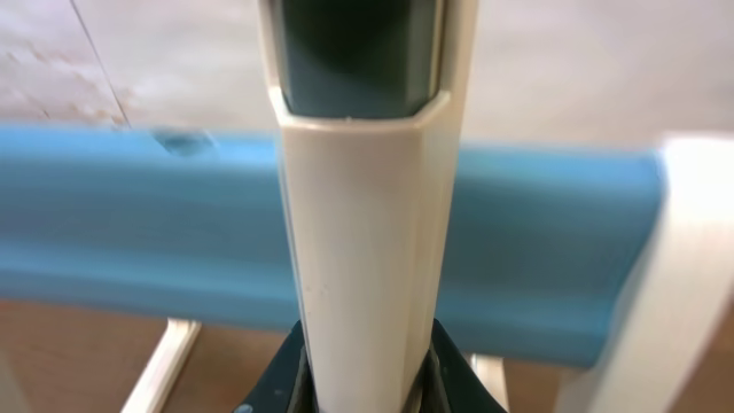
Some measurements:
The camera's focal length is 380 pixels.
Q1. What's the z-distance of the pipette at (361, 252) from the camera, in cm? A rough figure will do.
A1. About 6 cm.

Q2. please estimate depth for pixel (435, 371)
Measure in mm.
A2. About 73 mm.

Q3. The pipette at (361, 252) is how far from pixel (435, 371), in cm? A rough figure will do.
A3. About 3 cm.

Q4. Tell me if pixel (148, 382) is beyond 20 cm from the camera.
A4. Yes.

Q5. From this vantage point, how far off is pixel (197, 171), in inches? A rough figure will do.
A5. About 5 in.

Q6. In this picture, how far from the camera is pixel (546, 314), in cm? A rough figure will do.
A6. About 12 cm.

